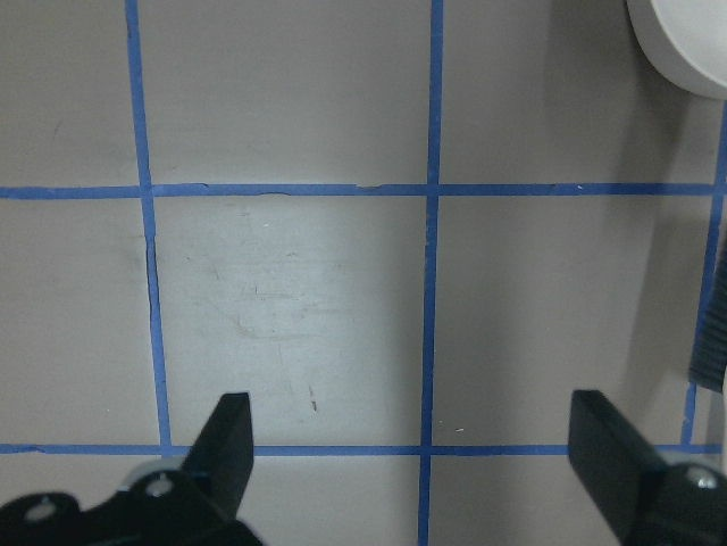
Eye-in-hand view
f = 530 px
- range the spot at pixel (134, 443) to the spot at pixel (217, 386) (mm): 97
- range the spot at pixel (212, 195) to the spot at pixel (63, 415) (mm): 248
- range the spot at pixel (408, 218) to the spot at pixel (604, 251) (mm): 170
